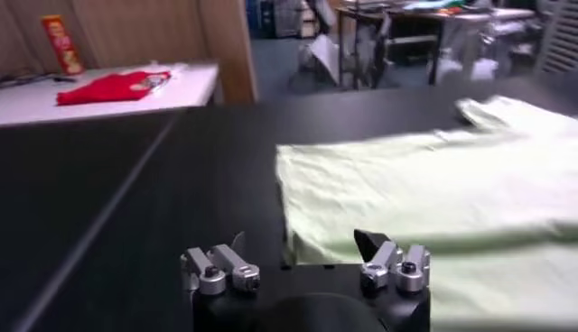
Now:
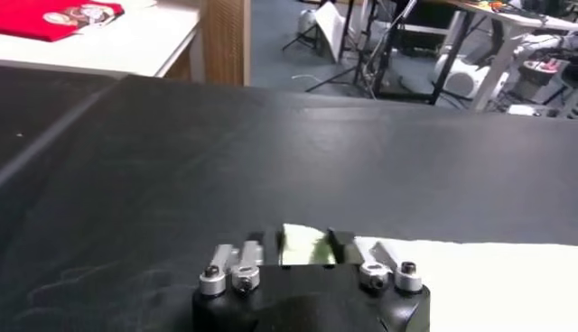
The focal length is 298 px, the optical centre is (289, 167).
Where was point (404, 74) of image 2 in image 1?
[400, 82]
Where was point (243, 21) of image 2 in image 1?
[248, 65]
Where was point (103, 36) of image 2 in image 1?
[165, 92]
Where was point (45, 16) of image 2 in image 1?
[130, 87]
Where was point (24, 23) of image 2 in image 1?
[122, 93]
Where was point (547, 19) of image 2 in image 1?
[499, 12]
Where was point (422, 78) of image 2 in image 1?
[419, 82]
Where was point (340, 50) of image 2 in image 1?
[339, 73]
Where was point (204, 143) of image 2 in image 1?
[237, 129]
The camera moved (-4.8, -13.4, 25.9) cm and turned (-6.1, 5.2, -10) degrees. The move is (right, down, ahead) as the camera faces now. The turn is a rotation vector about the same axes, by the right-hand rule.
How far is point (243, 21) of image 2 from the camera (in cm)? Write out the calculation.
Match in image 1: (248, 65)
Lens distortion: small
With the camera's turn undone = (248, 65) rotated by (6.1, -5.2, 10) degrees = (240, 18)
Disparity in x = 240 - 243 = -3 px, too small to triangulate
Depth ≈ 77.1 cm
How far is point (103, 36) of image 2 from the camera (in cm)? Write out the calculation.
Match in image 1: (165, 92)
Lens distortion: small
With the camera's turn undone = (165, 92) rotated by (6.1, -5.2, 10) degrees = (146, 28)
Disparity in x = 146 - 103 = 43 px
Pixels from centre = 146 - 289 = -143 px
Depth = (focal length · move right - pixels from centre · move ahead) / disparity = (298 · (-4.8) - (-143) · 25.9) / 43 = (-1430.4 - (-3703.7)) / 43 = 2273.3 / 43 = 52.9 cm
